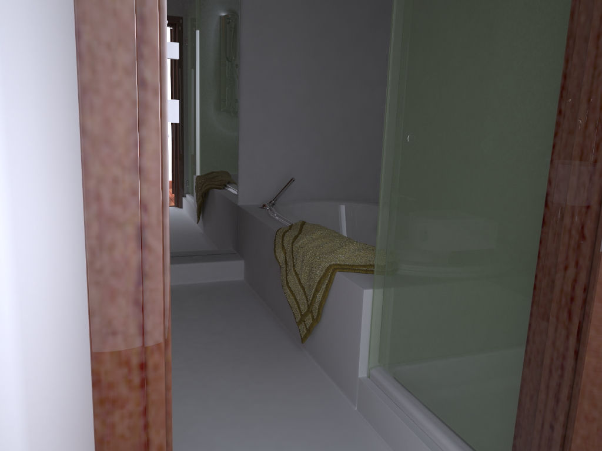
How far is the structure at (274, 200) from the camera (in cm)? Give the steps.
Endpoints: (262, 208), (294, 178)
True size ≈ 28.2 cm
Size in the image = √((294 − 262)² + (208 − 178)²) = 44 px
Focal length ≈ 520 px
Depth = focal length × true size / size in the image = 520 × 28.2 / 44 = 333.3 cm
